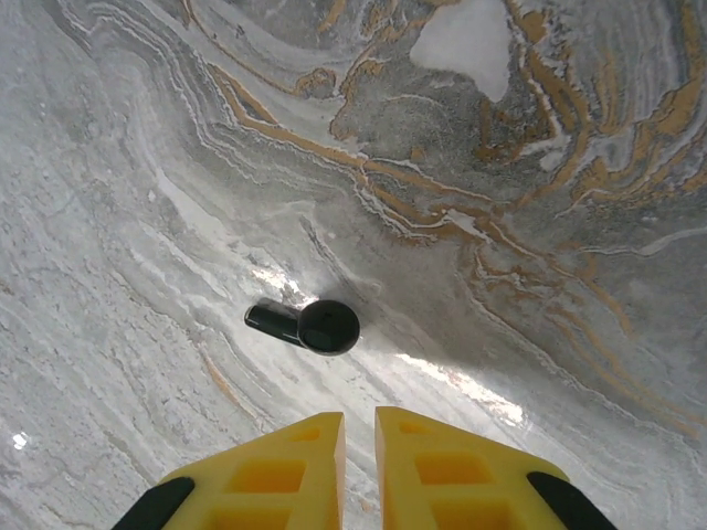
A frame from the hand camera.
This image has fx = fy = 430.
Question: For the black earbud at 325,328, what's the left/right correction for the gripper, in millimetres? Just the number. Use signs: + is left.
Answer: +8

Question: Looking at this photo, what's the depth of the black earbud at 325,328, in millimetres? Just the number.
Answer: 104

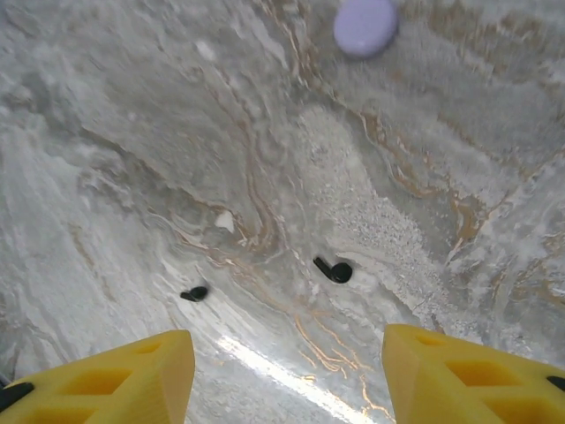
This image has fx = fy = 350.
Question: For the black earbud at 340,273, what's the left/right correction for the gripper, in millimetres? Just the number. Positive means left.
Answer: -42

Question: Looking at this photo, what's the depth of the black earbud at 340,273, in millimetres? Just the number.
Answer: 261

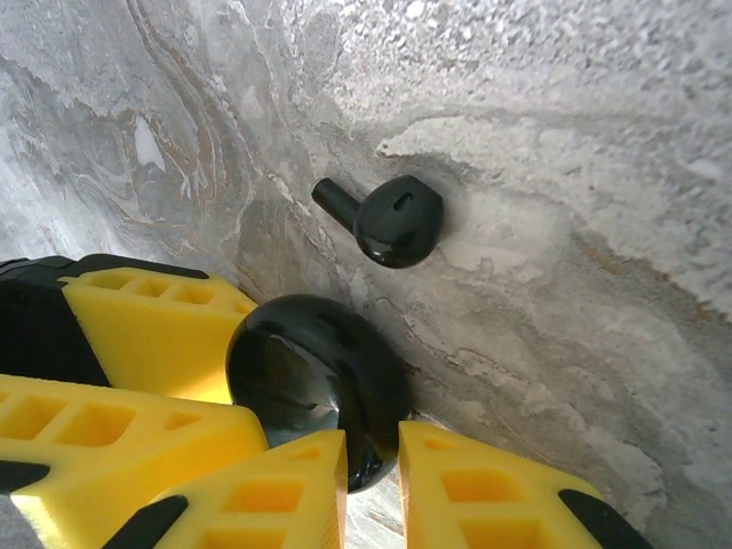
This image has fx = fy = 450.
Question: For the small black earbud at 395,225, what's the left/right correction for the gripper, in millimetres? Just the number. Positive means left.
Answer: -4

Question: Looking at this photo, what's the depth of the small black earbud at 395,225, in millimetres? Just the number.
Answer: 76

